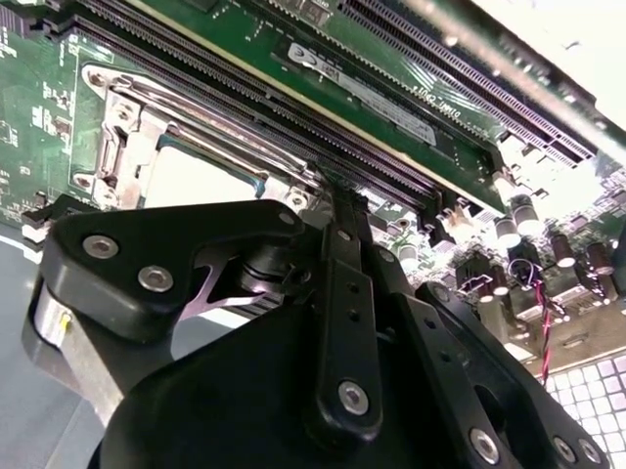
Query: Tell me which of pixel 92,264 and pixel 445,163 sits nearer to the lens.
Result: Pixel 92,264.
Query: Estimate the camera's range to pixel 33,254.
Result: Approximately 187 millimetres.
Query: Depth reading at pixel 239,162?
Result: Approximately 144 millimetres.
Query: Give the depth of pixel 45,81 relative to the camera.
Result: Approximately 135 millimetres.
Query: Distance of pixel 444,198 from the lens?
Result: Approximately 137 millimetres.
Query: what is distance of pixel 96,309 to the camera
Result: Approximately 69 millimetres.
